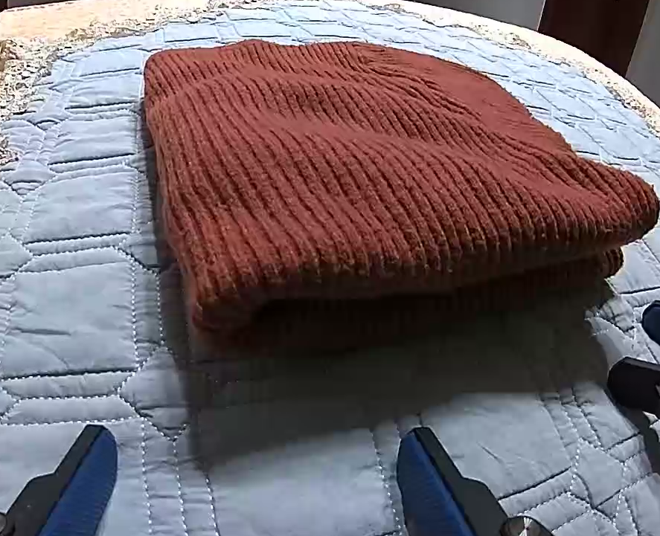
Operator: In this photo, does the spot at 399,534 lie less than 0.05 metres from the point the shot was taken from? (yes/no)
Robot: No.
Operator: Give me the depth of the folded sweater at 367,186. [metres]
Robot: 0.127 metres.
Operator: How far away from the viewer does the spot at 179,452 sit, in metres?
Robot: 0.108 metres.
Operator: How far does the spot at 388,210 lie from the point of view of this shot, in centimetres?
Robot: 12.3 centimetres.
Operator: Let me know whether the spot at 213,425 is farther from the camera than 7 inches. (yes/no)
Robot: No.
